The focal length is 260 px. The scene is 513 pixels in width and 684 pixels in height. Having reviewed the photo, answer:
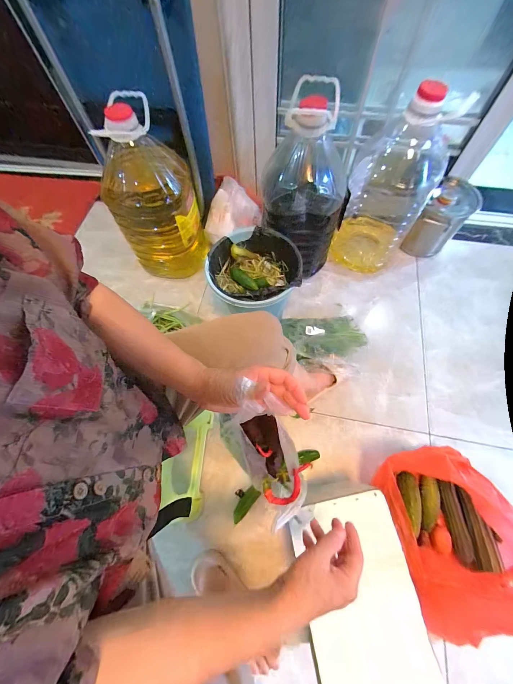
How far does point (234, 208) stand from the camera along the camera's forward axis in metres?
1.008

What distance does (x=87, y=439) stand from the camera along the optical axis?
0.238 meters

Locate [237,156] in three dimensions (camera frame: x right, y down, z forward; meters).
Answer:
(-0.098, -0.975, 1.355)

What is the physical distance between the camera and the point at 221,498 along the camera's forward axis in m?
0.729

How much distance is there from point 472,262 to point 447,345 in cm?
39.2

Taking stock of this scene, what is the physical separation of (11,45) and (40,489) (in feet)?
4.952

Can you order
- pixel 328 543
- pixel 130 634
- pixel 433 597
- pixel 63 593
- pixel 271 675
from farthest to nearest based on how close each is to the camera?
pixel 271 675 → pixel 433 597 → pixel 328 543 → pixel 130 634 → pixel 63 593

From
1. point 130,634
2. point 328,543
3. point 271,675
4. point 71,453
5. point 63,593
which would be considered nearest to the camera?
point 63,593

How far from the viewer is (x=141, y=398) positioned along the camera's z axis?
0.326 m

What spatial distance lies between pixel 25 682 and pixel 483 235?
4.993ft

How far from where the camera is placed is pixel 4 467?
6.76 inches

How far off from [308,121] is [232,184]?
0.448 metres

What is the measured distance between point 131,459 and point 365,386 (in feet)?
2.343

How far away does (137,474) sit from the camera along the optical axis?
27.6 cm

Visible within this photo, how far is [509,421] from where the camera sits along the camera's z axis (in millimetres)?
786

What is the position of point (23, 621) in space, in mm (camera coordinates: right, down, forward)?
(-133, 159, 146)

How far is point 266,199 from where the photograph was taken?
739 millimetres

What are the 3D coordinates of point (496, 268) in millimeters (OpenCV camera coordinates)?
(951, -292, 1022)

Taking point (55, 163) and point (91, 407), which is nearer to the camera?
point (91, 407)

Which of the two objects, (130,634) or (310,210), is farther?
(310,210)

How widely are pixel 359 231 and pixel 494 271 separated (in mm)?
551

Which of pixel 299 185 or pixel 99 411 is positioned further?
pixel 299 185

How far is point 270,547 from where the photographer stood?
0.632 meters
